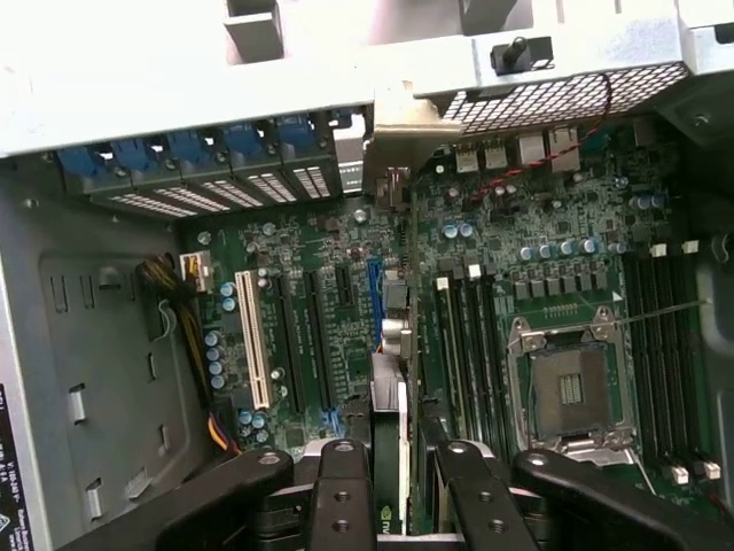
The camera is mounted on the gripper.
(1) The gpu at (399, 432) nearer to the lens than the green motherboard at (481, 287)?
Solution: Yep
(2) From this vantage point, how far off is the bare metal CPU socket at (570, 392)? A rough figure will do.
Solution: 292 millimetres
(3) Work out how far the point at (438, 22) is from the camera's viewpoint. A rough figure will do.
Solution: 301 millimetres
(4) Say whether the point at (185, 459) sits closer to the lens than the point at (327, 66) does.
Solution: Nope
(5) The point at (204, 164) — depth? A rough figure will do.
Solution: 178 millimetres
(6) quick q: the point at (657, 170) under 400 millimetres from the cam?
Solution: Yep
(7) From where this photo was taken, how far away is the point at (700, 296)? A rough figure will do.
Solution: 293 millimetres
